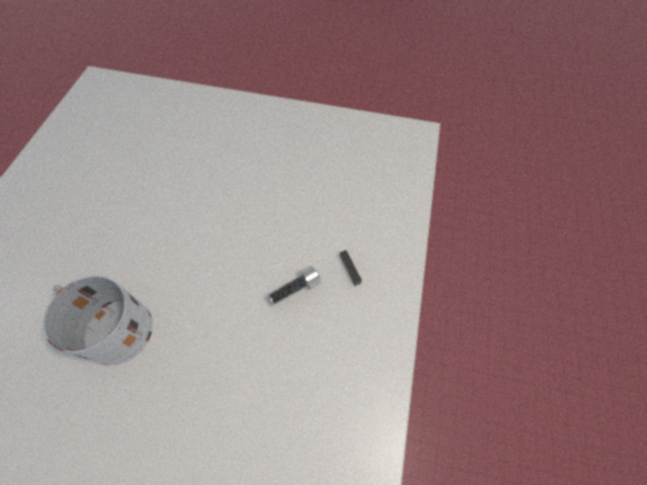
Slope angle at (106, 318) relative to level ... 0 degrees
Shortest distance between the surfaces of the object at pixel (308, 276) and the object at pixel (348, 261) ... 4.4 centimetres
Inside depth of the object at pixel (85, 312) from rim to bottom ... 8.3 centimetres
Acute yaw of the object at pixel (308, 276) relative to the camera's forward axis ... 57 degrees
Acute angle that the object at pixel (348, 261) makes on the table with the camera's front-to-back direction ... 24 degrees
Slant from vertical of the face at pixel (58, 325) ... 1 degree
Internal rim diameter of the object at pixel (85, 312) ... 9.1 centimetres
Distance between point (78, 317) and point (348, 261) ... 37.5 centimetres
